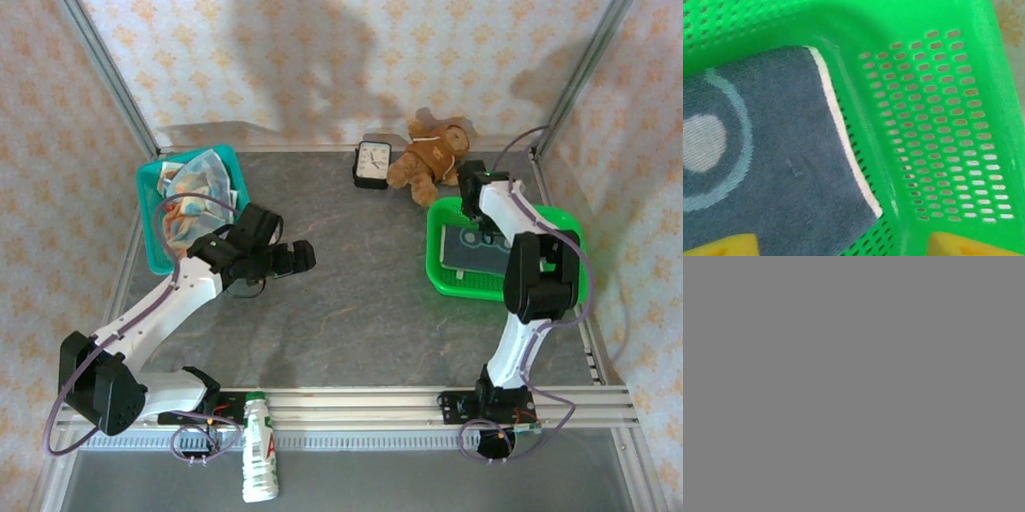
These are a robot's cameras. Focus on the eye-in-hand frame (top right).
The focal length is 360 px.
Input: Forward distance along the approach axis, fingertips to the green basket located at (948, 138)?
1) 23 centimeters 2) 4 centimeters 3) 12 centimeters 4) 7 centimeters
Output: 3
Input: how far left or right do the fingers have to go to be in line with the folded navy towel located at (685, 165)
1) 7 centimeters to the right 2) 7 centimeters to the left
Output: 2
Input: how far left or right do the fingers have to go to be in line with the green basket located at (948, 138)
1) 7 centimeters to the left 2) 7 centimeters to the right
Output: 2
